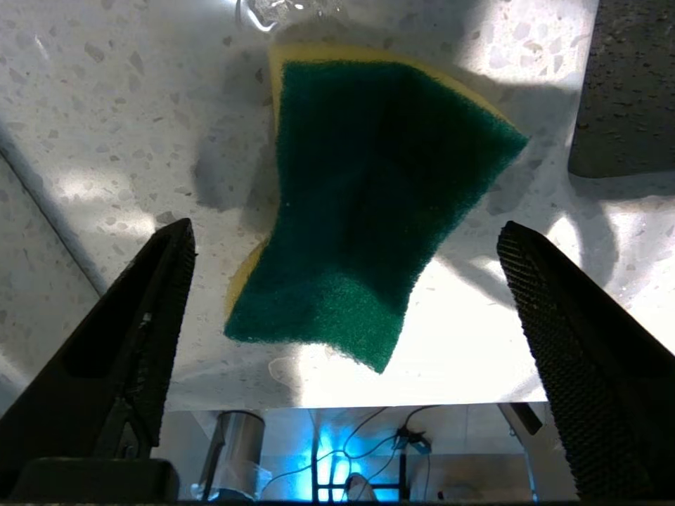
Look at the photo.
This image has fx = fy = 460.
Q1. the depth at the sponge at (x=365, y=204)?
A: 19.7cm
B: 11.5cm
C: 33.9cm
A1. B: 11.5cm

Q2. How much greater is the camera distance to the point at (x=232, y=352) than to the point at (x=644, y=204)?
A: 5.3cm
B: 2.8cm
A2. A: 5.3cm

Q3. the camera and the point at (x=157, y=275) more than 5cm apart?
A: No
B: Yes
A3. B: Yes

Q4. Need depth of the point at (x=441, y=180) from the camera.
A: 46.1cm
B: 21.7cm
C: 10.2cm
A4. C: 10.2cm

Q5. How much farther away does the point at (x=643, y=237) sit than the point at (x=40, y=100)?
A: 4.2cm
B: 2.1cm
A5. B: 2.1cm

